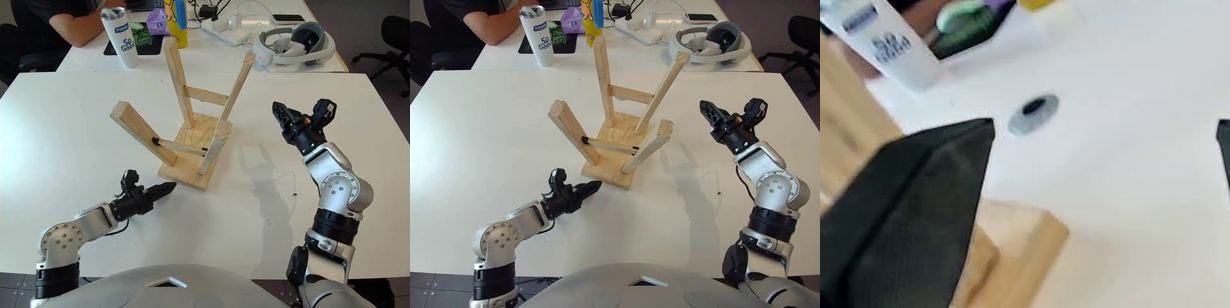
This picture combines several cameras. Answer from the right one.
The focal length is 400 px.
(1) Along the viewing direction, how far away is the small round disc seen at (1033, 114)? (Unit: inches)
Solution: Roughly 15.1 in.
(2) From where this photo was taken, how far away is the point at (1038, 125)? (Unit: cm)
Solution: 36.3 cm, roughly.
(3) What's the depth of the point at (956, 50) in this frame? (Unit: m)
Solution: That's 0.728 m.
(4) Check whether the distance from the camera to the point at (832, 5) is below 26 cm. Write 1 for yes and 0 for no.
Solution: 0
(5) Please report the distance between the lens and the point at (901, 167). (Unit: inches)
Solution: That's 3.0 in.
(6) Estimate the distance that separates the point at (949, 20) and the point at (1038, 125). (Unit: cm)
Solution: Just about 56.6 cm.
